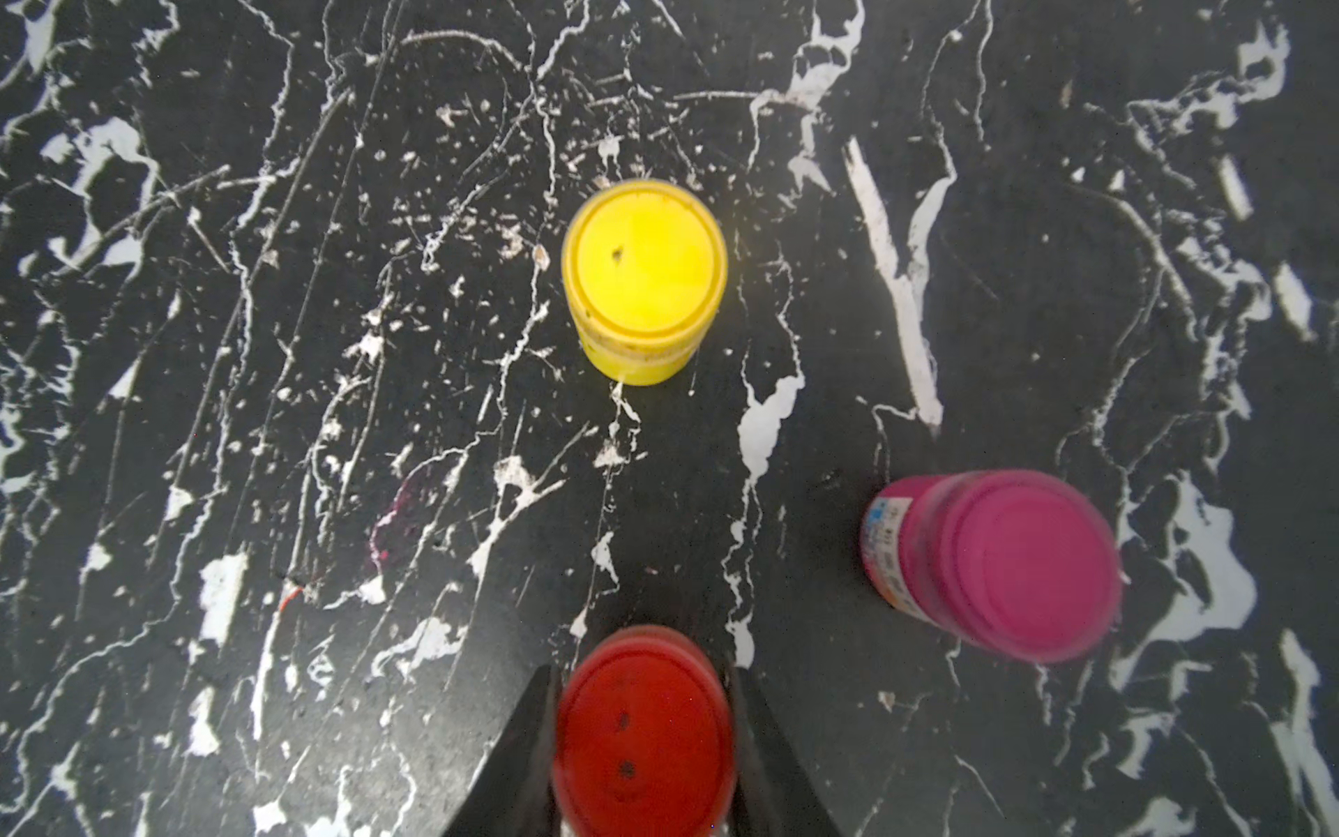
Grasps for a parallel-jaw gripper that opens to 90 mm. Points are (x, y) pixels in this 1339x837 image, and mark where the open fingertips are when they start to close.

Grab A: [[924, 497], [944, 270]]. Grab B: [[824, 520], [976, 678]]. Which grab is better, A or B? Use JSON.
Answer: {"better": "B", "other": "finger_hits_object"}

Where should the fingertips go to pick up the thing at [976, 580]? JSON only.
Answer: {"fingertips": [[926, 674], [950, 428]]}

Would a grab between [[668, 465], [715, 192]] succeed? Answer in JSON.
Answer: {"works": true}

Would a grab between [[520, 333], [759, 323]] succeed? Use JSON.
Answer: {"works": true}

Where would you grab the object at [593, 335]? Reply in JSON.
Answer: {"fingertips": [[533, 299], [748, 327]]}

